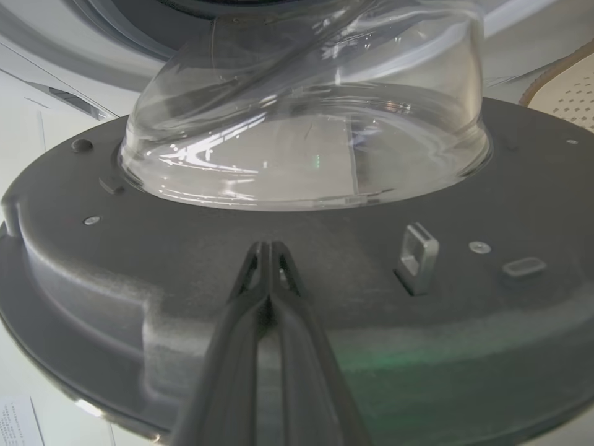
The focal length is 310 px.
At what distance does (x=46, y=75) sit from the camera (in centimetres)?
31.3

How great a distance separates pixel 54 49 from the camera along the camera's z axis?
0.29 metres

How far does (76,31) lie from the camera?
0.28 metres

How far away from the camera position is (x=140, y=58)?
0.34 m

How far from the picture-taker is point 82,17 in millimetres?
262

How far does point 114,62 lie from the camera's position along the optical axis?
1.103 feet

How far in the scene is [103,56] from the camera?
1.055 feet

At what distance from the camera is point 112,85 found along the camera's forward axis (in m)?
0.37
